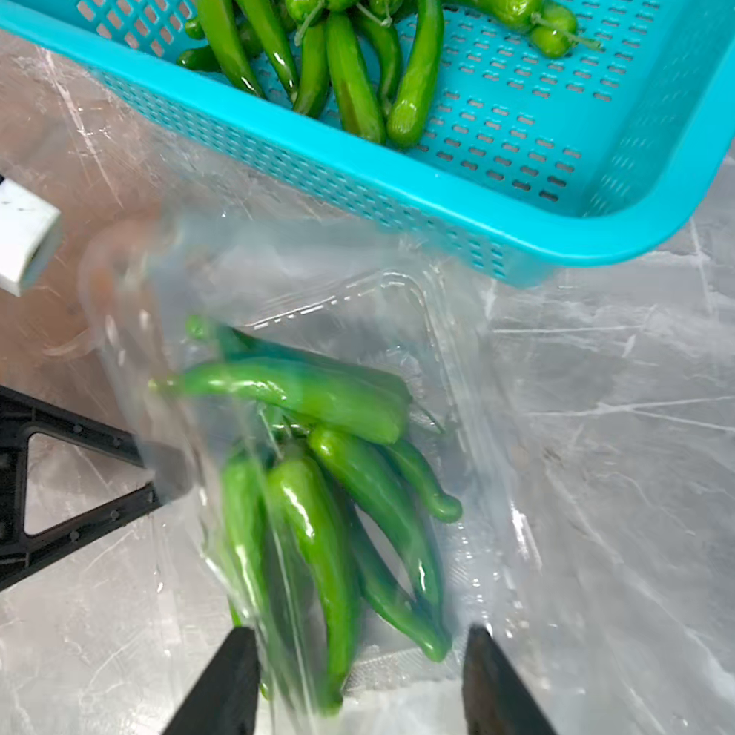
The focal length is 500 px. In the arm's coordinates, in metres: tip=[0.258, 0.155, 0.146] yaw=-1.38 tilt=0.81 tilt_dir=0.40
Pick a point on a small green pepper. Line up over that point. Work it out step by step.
Small green pepper: at (347, 456)
Where the gripper would land: (424, 602)
Error right in the picture ≈ -0.023 m
Error up in the picture ≈ 0.049 m
Picture right, in the arm's axes = (cos(yaw), sin(yaw)) = (cos(-1.38), sin(-1.38)) = (0.190, -0.982)
Picture up, in the arm's axes = (-sin(yaw), cos(yaw)) = (0.982, 0.190)
Move = error right × picture right + error up × picture up = -0.023 × (0.190, -0.982) + 0.049 × (0.982, 0.190) = (0.044, 0.032) m
Goal = tip + move = (0.258, 0.155) + (0.044, 0.032) = (0.302, 0.187) m
Length of the move = √(0.044² + 0.032²) = 0.054 m
Lined up to begin with (within 0.02 m)? 0.054 ≥ 0.02, so no
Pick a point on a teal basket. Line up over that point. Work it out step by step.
Teal basket: at (560, 168)
Where the gripper would land: (424, 602)
Error right in the picture ≈ 0.077 m
Error up in the picture ≈ 0.196 m
Picture right, in the arm's axes = (cos(yaw), sin(yaw)) = (cos(-1.38), sin(-1.38)) = (0.190, -0.982)
Picture up, in the arm's axes = (-sin(yaw), cos(yaw)) = (0.982, 0.190)
Move = error right × picture right + error up × picture up = 0.077 × (0.190, -0.982) + 0.196 × (0.982, 0.190) = (0.207, -0.038) m
Goal = tip + move = (0.258, 0.155) + (0.207, -0.038) = (0.465, 0.117) m
Length of the move = √(0.207² + (-0.038)²) = 0.210 m
Lined up to begin with (within 0.02 m)? 0.210 ≥ 0.02, so no
